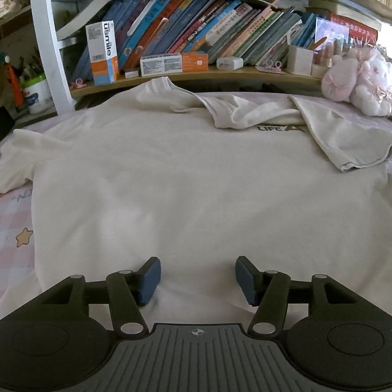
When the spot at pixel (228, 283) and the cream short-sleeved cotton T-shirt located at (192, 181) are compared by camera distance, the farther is the cream short-sleeved cotton T-shirt located at (192, 181).
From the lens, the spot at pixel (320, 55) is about 16.8 inches away.
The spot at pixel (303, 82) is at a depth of 17.5 inches.
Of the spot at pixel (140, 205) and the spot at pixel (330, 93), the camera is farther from the spot at pixel (330, 93).
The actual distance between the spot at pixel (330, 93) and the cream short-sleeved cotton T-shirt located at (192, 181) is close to 17.3 inches.
